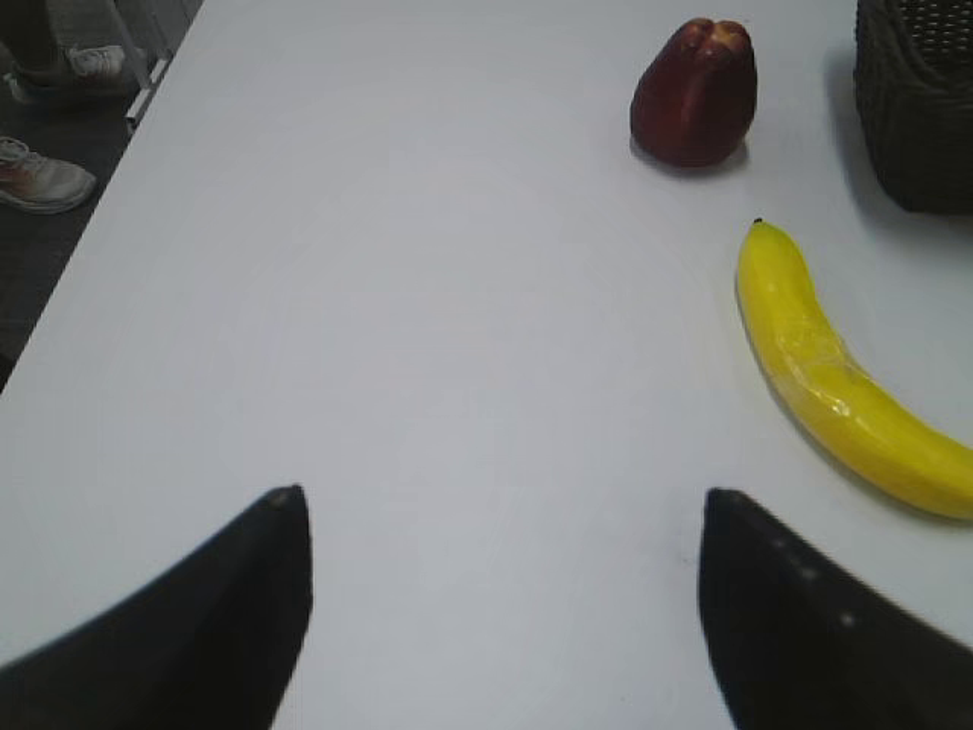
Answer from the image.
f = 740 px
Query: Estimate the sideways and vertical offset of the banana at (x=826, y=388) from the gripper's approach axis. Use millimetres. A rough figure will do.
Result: 159 millimeters right; 75 millimeters down
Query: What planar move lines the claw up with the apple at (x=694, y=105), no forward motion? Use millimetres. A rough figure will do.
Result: 121 millimeters right; 48 millimeters up
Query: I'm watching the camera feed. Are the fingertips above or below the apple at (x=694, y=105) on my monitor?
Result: Below
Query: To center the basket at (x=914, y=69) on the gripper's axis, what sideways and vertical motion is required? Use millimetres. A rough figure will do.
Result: 227 millimeters right; 69 millimeters up
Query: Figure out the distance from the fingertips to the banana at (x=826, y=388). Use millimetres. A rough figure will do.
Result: About 292 millimeters
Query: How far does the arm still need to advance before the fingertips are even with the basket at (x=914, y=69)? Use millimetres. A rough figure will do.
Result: About 339 millimeters
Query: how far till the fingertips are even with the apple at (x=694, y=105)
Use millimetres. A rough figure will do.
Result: About 385 millimeters
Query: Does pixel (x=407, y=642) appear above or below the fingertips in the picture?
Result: Below
